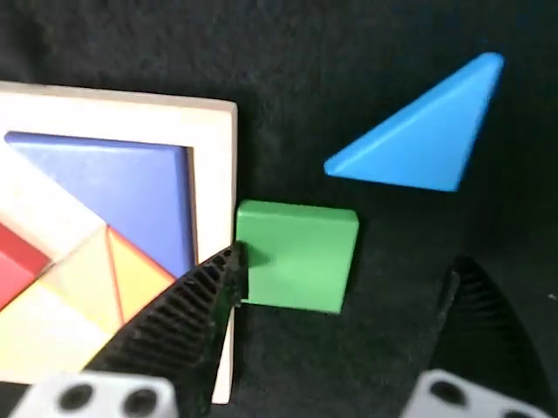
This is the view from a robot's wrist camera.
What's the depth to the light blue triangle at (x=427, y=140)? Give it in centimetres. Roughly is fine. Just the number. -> 10
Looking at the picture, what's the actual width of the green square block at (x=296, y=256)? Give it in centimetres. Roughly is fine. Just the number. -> 3
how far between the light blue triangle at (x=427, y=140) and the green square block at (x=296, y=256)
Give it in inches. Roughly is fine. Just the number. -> 2
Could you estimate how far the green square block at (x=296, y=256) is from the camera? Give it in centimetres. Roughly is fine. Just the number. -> 12
